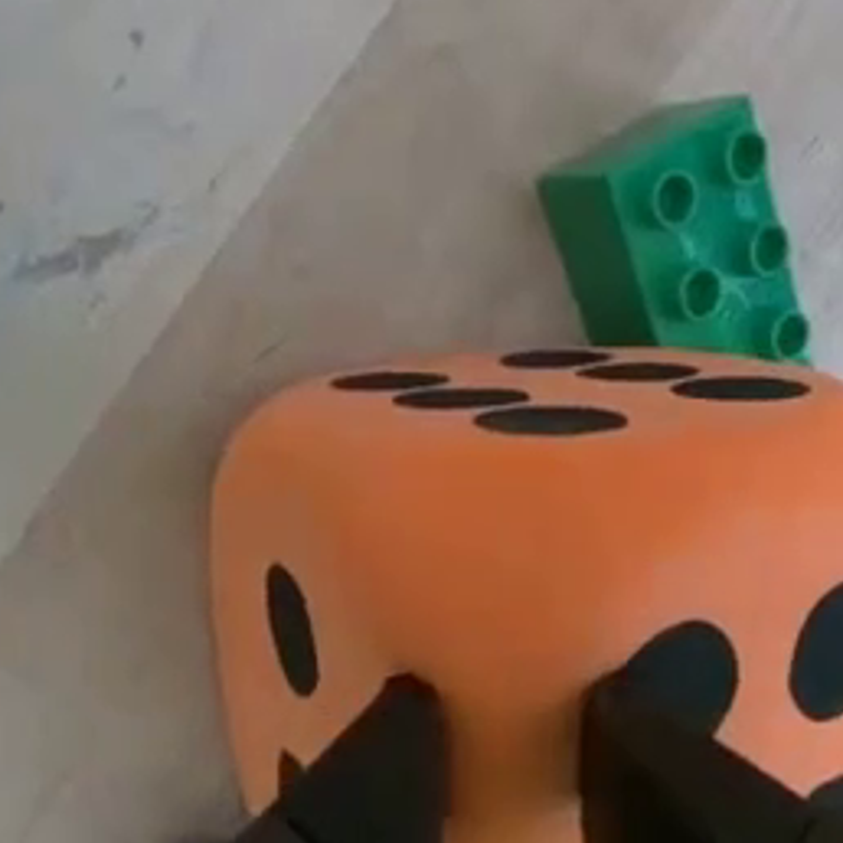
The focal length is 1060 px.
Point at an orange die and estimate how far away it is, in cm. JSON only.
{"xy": [517, 521], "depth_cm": 10.7}
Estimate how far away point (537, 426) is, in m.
0.119
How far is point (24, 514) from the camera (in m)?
0.153
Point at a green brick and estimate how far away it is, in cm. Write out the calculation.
Pixel: (671, 236)
Opposite edges: (569, 274), (779, 224)
Apparent size = √((779 − 569)² + (274 − 224)²) = 216 px
Physical size ≈ 3.5 cm
Distance = focal length × physical size ÷ apparent size = 1060 × 3.5 ÷ 216 = 17.2 cm
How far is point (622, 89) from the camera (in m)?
0.181
